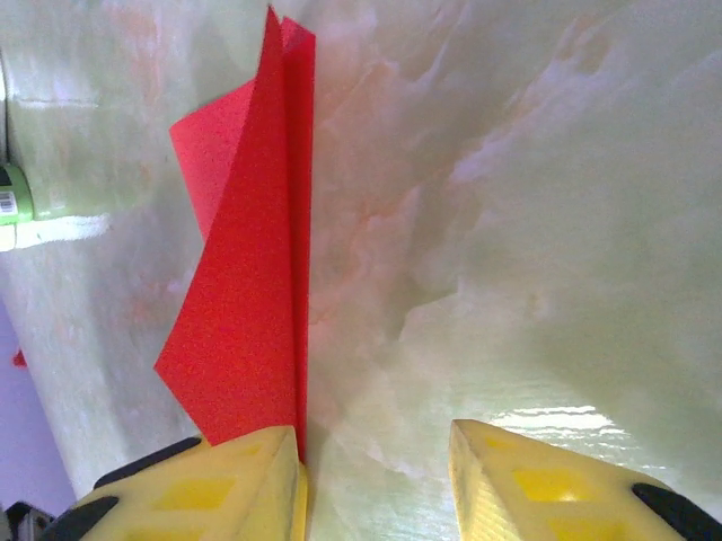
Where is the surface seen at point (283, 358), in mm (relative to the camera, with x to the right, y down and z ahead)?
(-29, 31, 156)

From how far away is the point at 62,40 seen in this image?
0.796ft

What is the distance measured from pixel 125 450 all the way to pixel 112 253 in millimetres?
192

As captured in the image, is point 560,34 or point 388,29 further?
point 388,29

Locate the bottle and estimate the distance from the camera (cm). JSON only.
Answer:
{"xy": [23, 193], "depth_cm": 36.1}

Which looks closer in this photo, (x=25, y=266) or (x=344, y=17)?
(x=344, y=17)

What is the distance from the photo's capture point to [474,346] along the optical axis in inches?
4.46

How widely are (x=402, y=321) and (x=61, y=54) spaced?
10.24 inches

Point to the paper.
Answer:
(243,293)

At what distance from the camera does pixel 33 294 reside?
1.504ft

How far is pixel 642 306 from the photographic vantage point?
0.280 feet

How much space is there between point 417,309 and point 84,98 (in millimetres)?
235

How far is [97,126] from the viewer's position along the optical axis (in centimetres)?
24.0

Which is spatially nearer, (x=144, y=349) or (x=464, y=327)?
(x=464, y=327)

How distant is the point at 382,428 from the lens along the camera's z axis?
5.67 inches

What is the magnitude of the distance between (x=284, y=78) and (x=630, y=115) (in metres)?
0.094

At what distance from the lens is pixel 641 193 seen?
0.081m

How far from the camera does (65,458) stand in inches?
22.63

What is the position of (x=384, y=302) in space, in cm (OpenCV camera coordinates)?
(0.6, 0.9, 13.0)
